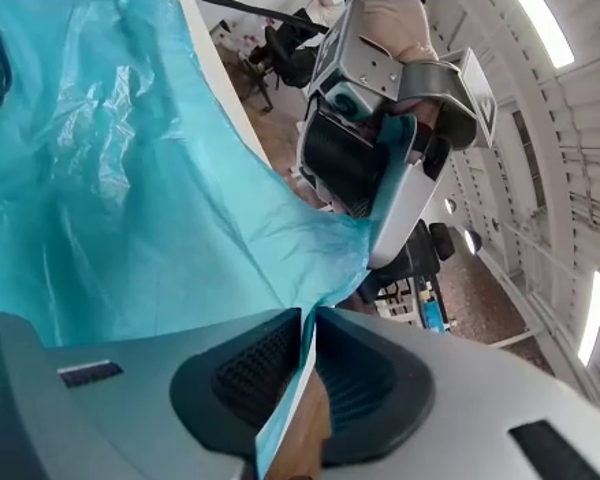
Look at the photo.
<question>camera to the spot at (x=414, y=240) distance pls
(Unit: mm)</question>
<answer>From the viewpoint of this photo, the spot at (x=414, y=240) is 1693 millimetres away.</answer>
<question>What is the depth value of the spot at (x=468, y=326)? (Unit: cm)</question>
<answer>The spot at (x=468, y=326) appears at a camera distance of 324.7 centimetres.</answer>
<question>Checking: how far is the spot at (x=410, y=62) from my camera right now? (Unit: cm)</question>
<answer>The spot at (x=410, y=62) appears at a camera distance of 9.8 centimetres.</answer>
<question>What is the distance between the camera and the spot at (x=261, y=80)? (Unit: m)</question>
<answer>The estimated depth of the spot at (x=261, y=80) from the camera is 1.681 metres.</answer>
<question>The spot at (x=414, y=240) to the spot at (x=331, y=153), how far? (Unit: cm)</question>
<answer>The estimated distance from the spot at (x=331, y=153) to the spot at (x=414, y=240) is 184.0 centimetres.</answer>
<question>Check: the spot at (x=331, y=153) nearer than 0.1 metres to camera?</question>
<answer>No.</answer>
